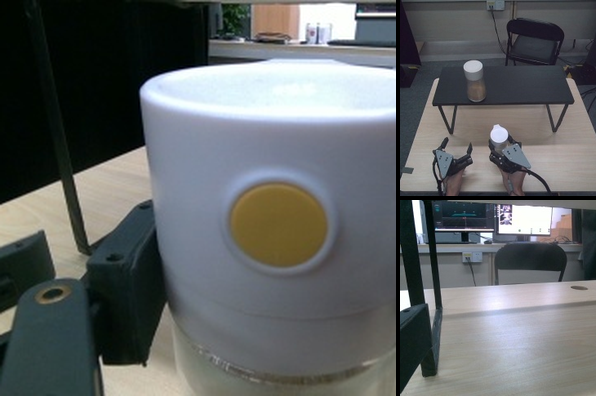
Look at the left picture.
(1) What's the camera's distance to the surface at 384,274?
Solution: 6.2 centimeters
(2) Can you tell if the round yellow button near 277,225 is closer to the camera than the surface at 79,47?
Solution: Yes
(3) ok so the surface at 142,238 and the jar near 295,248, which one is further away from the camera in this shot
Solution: The surface at 142,238
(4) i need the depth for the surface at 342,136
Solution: 5.0 centimeters
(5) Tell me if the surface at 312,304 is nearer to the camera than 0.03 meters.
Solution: No
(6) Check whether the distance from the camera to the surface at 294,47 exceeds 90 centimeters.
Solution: Yes
